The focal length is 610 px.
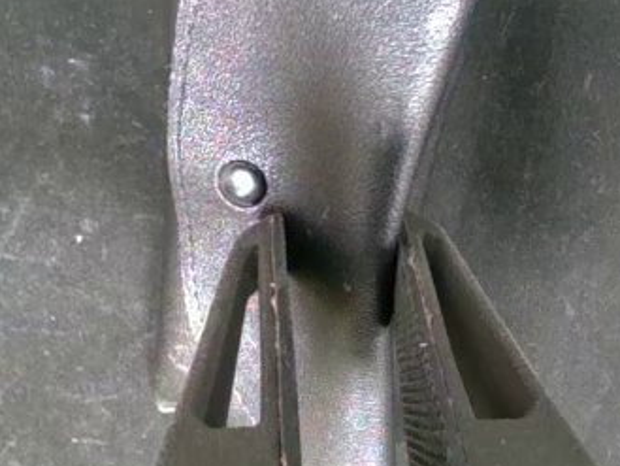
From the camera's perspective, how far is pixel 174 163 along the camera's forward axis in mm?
136

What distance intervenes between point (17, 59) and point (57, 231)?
43 mm

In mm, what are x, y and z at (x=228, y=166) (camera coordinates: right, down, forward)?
(-18, -14, 133)

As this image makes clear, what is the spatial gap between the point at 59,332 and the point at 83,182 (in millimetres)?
48

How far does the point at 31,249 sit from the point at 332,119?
9.1cm

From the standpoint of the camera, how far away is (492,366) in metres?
0.091

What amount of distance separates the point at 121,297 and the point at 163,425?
0.046 metres

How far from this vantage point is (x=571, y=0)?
13.2cm

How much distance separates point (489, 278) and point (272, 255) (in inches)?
2.71

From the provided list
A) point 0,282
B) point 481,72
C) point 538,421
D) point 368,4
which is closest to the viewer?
point 538,421

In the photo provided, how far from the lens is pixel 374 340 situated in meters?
0.138

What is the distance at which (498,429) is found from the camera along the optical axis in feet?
0.257

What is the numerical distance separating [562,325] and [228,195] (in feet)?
0.318

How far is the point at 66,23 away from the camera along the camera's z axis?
0.445 feet

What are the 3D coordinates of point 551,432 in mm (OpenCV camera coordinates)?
(30, 25, 77)

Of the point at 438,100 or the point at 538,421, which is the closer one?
the point at 538,421

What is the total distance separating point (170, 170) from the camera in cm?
13.8

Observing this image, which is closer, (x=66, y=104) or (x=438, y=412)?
(x=438, y=412)

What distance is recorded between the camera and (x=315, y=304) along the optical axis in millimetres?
139

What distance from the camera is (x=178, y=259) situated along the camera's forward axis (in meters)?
0.157

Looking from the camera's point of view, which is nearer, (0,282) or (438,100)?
(438,100)

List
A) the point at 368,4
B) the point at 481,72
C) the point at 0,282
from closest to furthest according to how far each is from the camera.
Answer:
the point at 368,4 < the point at 481,72 < the point at 0,282

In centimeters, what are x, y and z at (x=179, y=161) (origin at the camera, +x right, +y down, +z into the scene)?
(-2.9, -1.6, 13.6)
